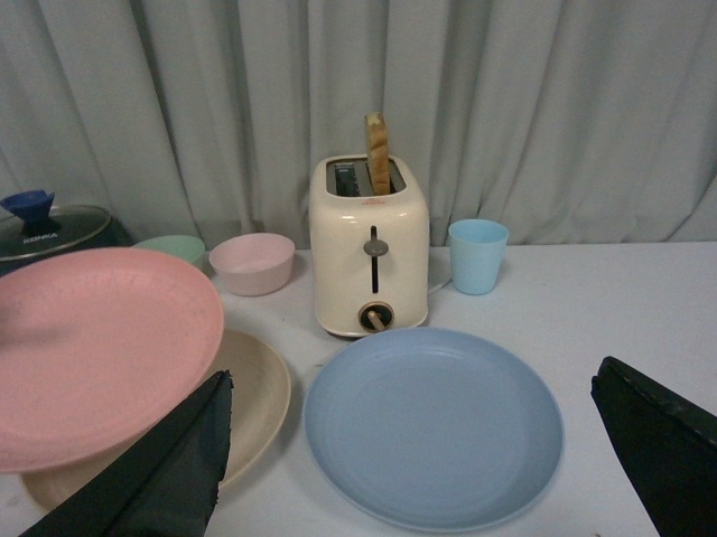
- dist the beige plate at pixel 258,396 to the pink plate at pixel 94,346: 157 mm
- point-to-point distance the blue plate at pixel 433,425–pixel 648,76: 524 mm
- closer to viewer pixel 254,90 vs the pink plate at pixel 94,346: The pink plate at pixel 94,346
